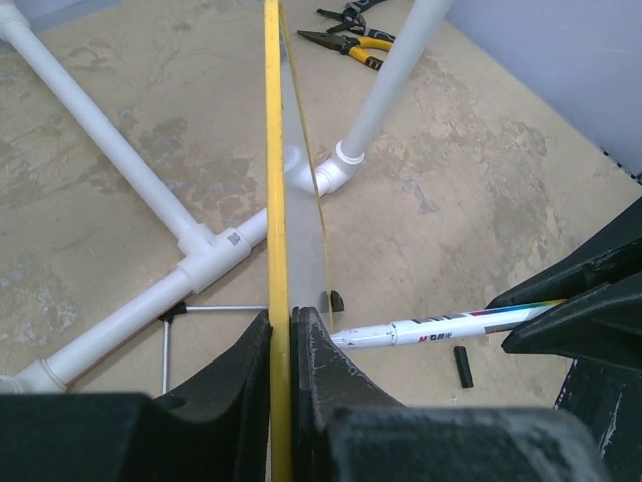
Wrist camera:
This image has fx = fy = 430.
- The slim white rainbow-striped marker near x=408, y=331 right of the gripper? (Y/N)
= Y
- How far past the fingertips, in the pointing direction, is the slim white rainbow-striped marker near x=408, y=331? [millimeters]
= 6
